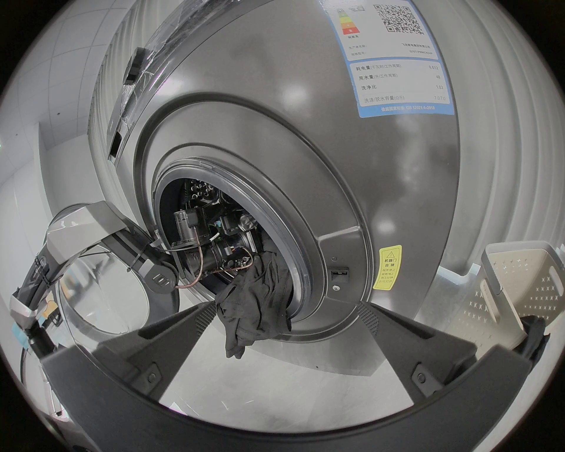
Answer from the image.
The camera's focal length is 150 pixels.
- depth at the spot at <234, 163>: 13 centimeters
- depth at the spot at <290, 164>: 11 centimeters
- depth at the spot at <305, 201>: 12 centimeters
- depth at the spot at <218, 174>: 14 centimeters
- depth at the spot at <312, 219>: 13 centimeters
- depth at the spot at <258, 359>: 44 centimeters
